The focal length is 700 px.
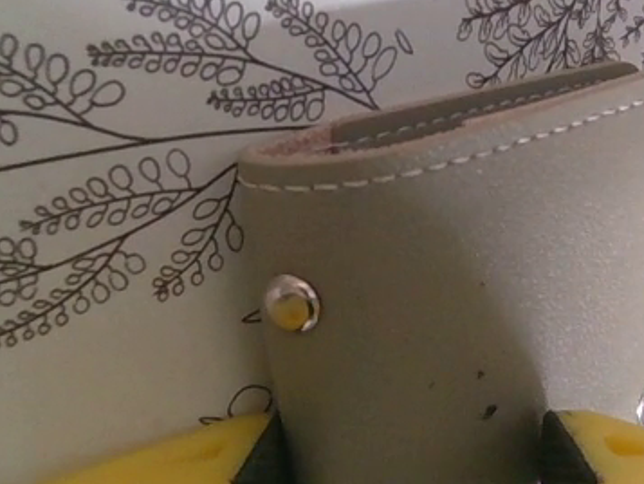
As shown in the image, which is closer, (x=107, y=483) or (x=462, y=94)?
(x=107, y=483)

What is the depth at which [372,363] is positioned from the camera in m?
0.081

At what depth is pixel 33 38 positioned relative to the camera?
0.069 meters

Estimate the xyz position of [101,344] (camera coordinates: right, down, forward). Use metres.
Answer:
(-0.024, 0.011, 0.082)

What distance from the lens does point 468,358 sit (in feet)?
0.274

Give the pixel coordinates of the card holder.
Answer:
[487, 295]

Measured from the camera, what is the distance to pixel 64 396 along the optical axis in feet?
0.267

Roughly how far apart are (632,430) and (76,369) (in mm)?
63

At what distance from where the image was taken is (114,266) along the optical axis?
8.0 centimetres

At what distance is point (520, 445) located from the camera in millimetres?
92

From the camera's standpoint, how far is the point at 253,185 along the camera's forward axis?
0.254 feet

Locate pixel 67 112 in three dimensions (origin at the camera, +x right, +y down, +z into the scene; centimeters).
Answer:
(-2.5, -1.3, 7.3)

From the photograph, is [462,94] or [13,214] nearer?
[13,214]

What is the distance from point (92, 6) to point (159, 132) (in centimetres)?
1.4

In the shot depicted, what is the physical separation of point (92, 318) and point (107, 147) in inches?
0.75

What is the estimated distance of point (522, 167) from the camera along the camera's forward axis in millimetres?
78
